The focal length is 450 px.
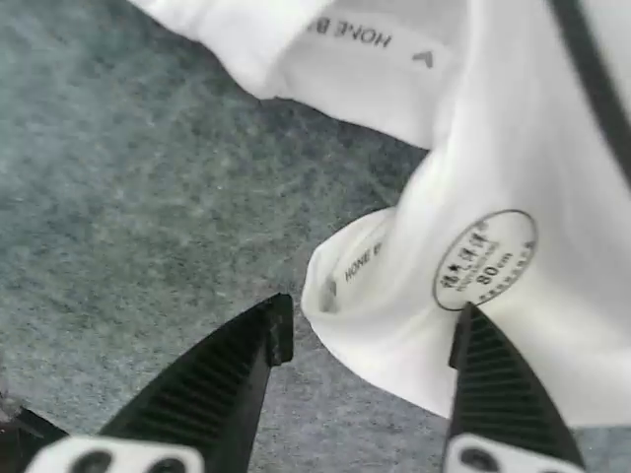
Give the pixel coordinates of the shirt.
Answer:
[492, 148]

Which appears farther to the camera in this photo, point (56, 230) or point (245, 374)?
point (56, 230)

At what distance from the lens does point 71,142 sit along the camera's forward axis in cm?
14.3

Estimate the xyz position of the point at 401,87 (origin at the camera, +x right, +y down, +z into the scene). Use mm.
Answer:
(25, -40, 123)

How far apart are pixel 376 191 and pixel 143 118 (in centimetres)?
7.6

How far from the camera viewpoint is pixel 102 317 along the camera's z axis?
0.185 m

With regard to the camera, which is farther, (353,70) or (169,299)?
(169,299)

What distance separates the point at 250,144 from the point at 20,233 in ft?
0.306

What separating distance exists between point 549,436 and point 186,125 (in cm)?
12.0

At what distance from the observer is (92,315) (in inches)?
7.25

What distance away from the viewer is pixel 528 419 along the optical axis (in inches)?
3.26

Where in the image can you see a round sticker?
(486,260)

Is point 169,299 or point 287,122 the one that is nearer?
point 287,122

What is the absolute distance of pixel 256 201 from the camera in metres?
0.150

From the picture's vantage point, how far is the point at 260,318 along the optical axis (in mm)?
122

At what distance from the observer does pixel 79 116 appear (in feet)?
0.452

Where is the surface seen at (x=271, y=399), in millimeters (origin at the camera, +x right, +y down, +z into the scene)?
(-19, 78, 210)

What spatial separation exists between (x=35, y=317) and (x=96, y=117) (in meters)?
0.098

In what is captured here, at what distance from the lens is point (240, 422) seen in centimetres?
9.1
